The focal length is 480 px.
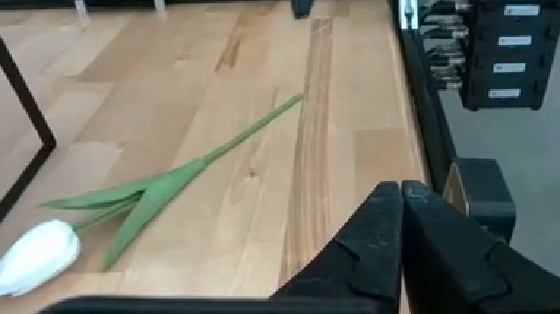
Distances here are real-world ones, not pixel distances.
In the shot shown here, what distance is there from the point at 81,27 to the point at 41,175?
0.30 m

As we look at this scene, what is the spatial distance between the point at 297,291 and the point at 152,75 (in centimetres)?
47.2

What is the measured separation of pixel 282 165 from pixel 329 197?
0.05 metres

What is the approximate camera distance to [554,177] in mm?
1435

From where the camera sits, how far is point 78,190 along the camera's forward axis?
0.37 m

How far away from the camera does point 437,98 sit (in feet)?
1.35

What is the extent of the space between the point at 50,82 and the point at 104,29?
12.6 centimetres

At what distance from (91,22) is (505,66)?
0.56 m

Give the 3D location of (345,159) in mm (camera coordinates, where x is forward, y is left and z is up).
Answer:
(364, -52, -2)

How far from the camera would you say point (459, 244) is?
0.07 metres

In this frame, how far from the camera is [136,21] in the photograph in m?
0.62

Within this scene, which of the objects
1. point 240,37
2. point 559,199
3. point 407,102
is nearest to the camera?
point 407,102

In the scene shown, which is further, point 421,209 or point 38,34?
point 38,34

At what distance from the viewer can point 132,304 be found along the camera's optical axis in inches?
1.50

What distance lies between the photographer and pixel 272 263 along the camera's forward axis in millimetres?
297

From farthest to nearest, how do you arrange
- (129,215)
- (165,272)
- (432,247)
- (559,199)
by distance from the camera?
(559,199) → (129,215) → (165,272) → (432,247)

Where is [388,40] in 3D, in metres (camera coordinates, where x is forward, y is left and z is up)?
(0.517, -0.123, 0.132)

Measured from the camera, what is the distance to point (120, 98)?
1.546ft

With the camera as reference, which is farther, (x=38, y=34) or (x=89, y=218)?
(x=38, y=34)

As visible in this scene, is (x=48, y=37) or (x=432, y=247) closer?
(x=432, y=247)

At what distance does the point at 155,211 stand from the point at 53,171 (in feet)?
0.36

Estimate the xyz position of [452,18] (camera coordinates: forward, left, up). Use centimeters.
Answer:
(62.4, -24.2, 19.4)

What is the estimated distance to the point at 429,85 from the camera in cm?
43.1
